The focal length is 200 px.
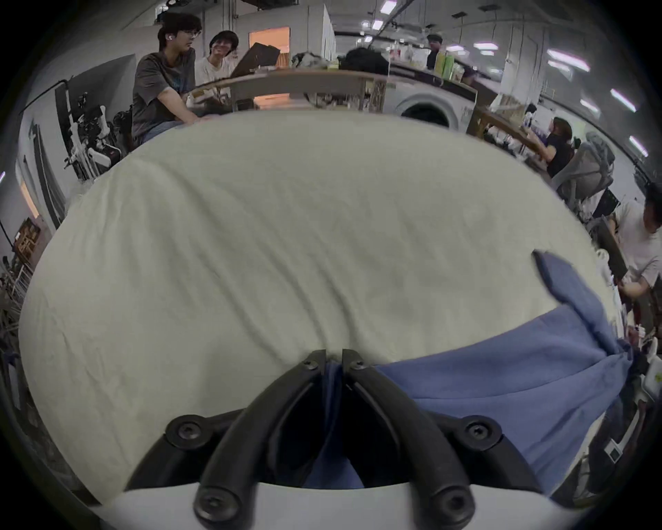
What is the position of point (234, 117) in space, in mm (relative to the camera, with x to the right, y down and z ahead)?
(-374, -575, 559)

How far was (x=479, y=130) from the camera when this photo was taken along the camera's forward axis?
87.0cm

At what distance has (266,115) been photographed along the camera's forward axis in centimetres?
53.0

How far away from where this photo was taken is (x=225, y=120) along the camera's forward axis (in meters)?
0.526

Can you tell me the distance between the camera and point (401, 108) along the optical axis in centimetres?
86.9

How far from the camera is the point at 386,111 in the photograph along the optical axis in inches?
35.22

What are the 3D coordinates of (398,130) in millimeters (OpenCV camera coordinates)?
(197, -395, 467)

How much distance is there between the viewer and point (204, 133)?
1.389ft

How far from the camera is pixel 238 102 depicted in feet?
2.798

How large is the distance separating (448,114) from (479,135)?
0.316 metres

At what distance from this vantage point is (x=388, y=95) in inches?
31.82

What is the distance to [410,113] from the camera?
0.892 m

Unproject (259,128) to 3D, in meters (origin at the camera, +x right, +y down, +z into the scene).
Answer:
(-0.184, -0.351, 0.402)
